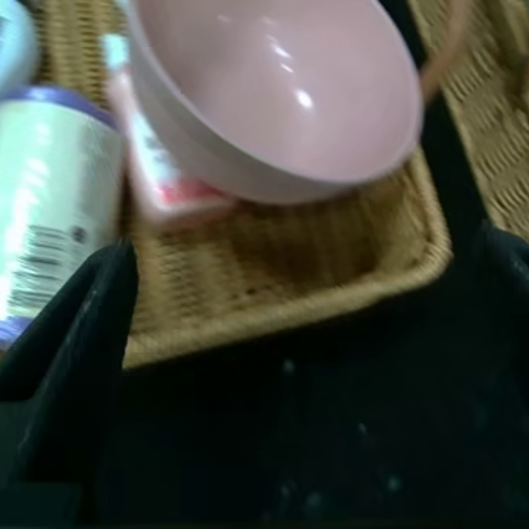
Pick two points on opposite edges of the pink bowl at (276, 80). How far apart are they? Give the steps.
Real size ≈ 13.1 cm
Opposite edges: (140, 102), (422, 102)
Size in pixels = 422 - 140 = 282 px
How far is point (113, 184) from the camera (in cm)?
23.0
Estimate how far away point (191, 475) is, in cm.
24.9
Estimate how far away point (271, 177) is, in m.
0.19
